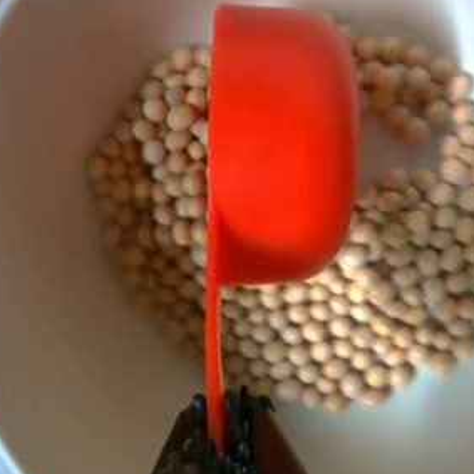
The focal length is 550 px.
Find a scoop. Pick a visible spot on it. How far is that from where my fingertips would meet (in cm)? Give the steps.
Where the fingertips would meet: pixel (209, 454), depth ≈ 9.5 cm
Scoop: pixel (285, 74), depth ≈ 10.0 cm
Ahead = object depth - fingertip depth = 10.0 - 9.5 = 0.5 cm
Right of the fingertips ≈ 1.4 cm
Down from the fingertips ≈ -6.8 cm
Total distance = √(ahead² + right² + down²) = √(0.5² + 1.4² + (-6.8)²) = 7.0 cm
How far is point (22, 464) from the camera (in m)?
0.12
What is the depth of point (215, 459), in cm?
7.9
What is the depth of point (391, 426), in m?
0.16
